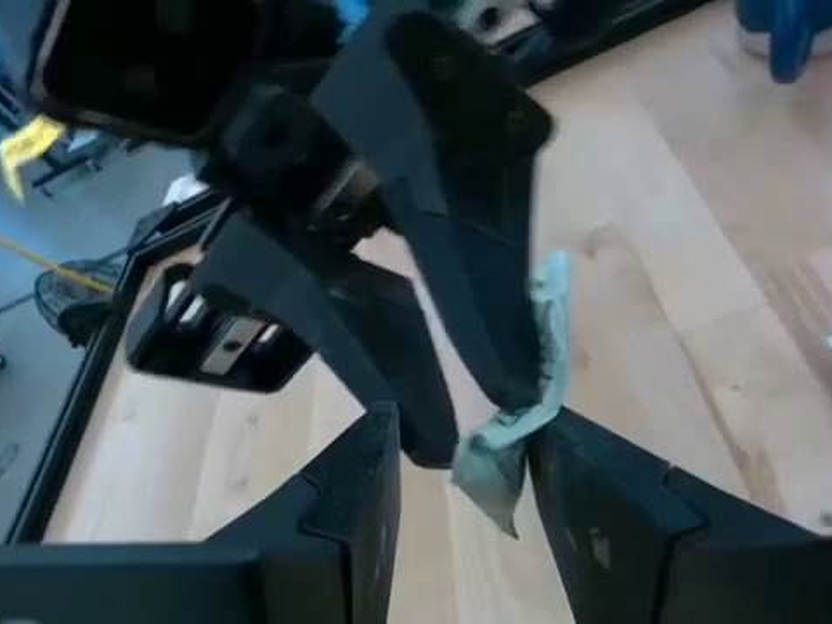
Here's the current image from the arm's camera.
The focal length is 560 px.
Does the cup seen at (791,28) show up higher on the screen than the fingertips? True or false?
True.
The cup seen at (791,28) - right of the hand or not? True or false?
True.
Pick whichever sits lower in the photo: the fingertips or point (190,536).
Point (190,536).
